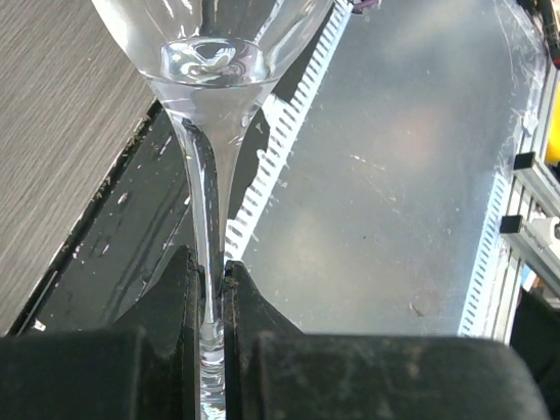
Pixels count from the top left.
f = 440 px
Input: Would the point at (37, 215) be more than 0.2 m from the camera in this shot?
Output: yes
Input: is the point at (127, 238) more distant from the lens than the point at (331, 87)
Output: no
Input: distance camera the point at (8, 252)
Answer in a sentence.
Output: It's about 0.273 m away.
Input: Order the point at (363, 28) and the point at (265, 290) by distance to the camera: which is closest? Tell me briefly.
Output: The point at (265, 290), by the look of it.
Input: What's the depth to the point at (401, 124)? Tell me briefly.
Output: Roughly 0.554 m from the viewpoint.
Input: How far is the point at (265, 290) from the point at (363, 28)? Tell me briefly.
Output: 0.330 m
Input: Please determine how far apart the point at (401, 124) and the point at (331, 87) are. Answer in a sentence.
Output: It's about 0.118 m.
